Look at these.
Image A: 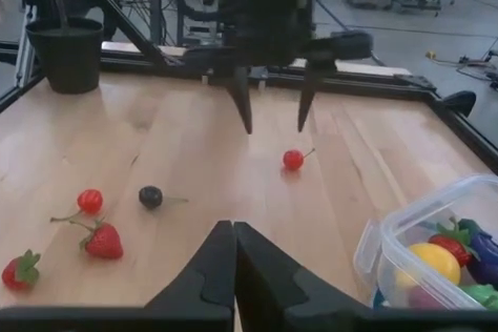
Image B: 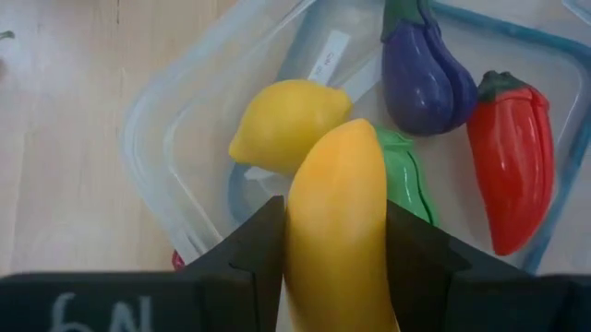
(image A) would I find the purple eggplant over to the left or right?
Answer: right
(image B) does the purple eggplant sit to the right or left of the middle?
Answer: right
